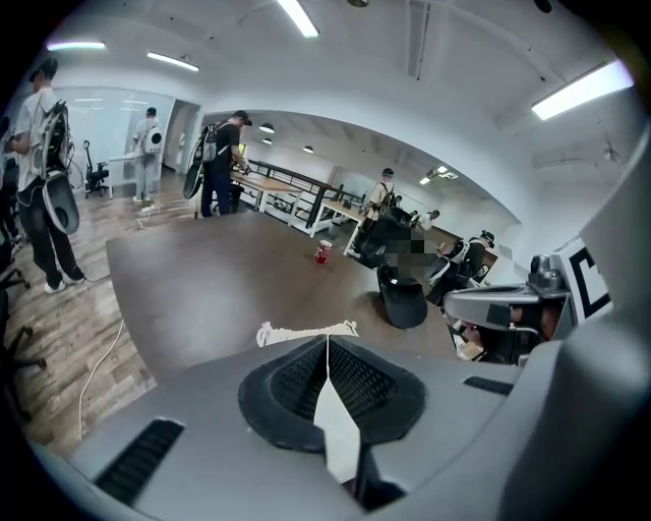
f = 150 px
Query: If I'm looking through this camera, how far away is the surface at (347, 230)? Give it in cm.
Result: about 428.0cm
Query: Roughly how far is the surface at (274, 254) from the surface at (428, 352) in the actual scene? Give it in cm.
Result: about 63.4cm
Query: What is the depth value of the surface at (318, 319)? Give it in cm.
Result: about 38.0cm
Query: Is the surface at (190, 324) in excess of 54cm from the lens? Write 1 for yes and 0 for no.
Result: 0
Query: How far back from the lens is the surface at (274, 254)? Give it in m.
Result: about 0.553m
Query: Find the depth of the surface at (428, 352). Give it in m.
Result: about 0.397m
